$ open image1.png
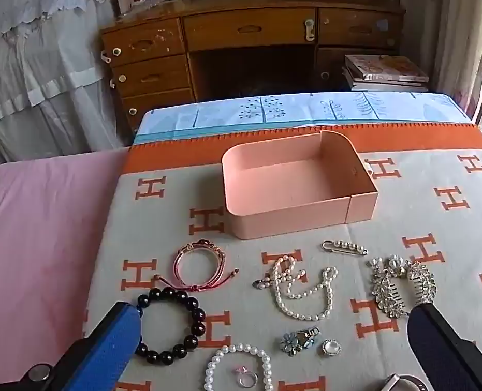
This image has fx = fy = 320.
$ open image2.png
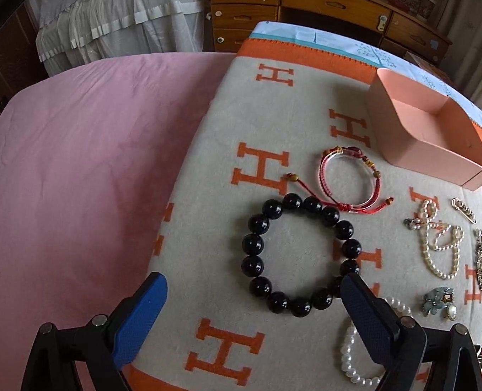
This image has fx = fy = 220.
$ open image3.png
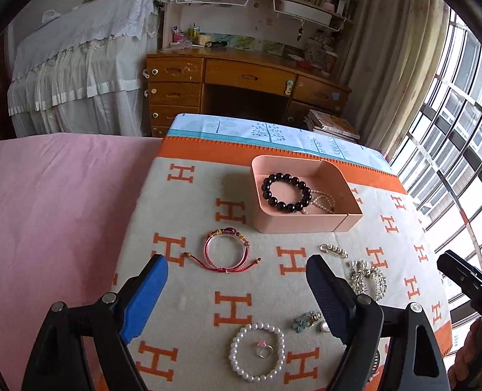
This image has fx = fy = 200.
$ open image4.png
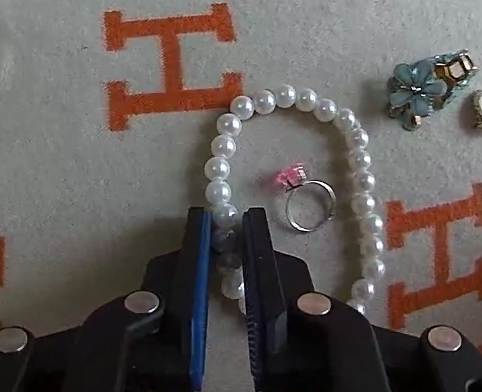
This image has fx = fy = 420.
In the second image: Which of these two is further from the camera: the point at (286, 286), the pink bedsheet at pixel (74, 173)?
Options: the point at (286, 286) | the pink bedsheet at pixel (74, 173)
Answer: the pink bedsheet at pixel (74, 173)
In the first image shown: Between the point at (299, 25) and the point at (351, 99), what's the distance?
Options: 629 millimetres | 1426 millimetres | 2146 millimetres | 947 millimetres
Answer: 629 millimetres
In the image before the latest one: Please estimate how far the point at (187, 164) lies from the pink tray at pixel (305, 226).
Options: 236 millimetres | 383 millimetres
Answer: 236 millimetres
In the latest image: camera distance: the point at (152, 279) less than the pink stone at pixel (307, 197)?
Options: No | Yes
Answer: Yes
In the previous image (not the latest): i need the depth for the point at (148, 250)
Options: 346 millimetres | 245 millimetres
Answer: 245 millimetres
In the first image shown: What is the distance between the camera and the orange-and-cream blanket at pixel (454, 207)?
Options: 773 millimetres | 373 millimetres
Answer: 373 millimetres
